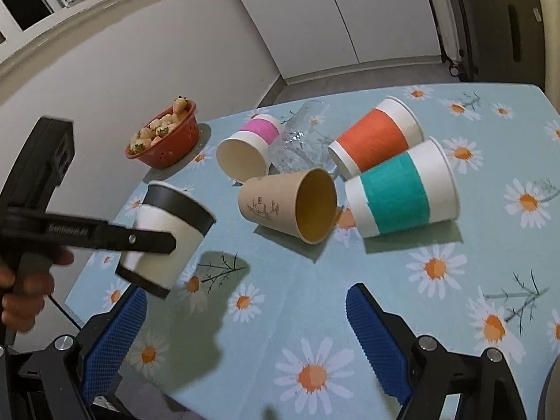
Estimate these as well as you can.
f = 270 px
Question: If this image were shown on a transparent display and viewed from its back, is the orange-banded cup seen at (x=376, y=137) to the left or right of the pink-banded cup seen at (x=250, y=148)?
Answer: Left

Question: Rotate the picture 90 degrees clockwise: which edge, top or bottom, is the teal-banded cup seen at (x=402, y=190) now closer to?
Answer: Bottom

